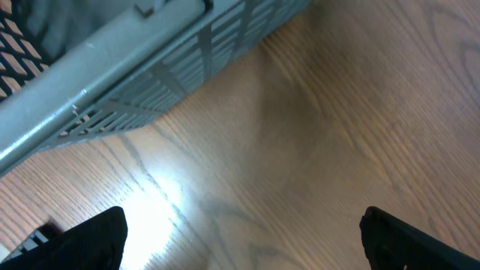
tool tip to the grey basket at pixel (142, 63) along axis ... 0.7 inches
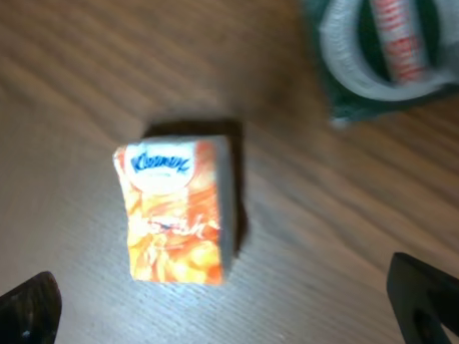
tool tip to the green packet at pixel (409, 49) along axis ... 2.6 inches
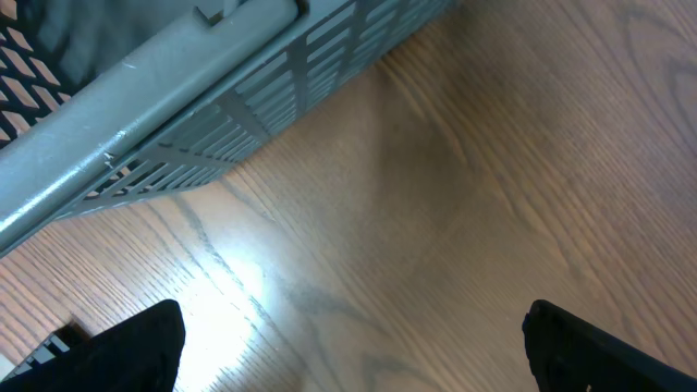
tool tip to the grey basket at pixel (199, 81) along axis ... 0.6 inches
